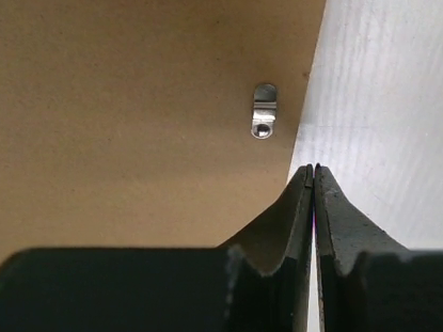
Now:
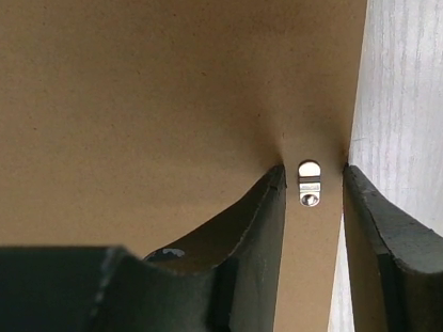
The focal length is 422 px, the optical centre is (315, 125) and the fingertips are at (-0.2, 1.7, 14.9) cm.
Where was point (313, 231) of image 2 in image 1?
[261, 168]
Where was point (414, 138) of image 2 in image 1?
[375, 69]
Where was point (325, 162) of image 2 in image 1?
[283, 89]
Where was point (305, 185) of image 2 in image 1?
[259, 111]
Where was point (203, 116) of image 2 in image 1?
[154, 17]
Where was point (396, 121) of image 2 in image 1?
[360, 46]
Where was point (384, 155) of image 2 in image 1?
[344, 85]
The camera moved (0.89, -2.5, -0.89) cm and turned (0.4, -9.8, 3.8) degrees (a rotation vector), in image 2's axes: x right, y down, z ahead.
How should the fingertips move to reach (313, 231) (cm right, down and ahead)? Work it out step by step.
Same point in image 1: (261, 168)
Lens distortion: small
Without the rotation = (261, 168) rotated by (-0.4, 9.8, -3.8) degrees = (336, 172)
Parallax in y = 172 - 231 = -59 px
Pixels from centre = 172 - 125 = 47 px
Depth = (focal length * move down - pixels from centre * move ahead) / parallax = (422 * (-2.5) - 47 * (-0.89)) / (-59) = (-1055 - (-41.83)) / (-59) = -1013.17 / (-59) = 17.2 cm
Right of the camera = (x - centre x) * depth / focal length = (313 - 315) * 17.2 / 422 = -0.1 cm
Down from the camera = (y - centre y) * depth / focal length = (231 - 125) * 17.2 / 422 = 4.3 cm
From the fingertips = (right, down, depth) - fingertips = (-0.1, 4.3, 17.2) - (-0.2, 1.7, 14.9) = (0.1, 2.6, 2.3) cm
If I closed now, would that point be between the fingertips? no
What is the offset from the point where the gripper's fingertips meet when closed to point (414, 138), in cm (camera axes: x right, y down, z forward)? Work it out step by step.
Same point in image 1: (375, 69)
Lens distortion: small
Without the rotation = (375, 69) rotated by (-0.4, 9.8, -3.8) degrees = (447, 63)
Parallax in y = 63 - 138 = -75 px
Pixels from centre = 63 - 125 = -62 px
Depth = (focal length * move down - pixels from centre * move ahead) / parallax = (422 * (-2.5) - (-62) * (-0.89)) / (-75) = (-1055 - 55.18) / (-75) = -1110.18 / (-75) = 14.8 cm
Right of the camera = (x - centre x) * depth / focal length = (414 - 315) * 14.8 / 422 = 3.5 cm
Down from the camera = (y - centre y) * depth / focal length = (138 - 125) * 14.8 / 422 = 0.5 cm
From the fingertips = (right, down, depth) - fingertips = (3.5, 0.5, 14.8) - (-0.2, 1.7, 14.9) = (3.7, -1.2, -0.1) cm
If I closed now, would that point be between the fingertips? maybe
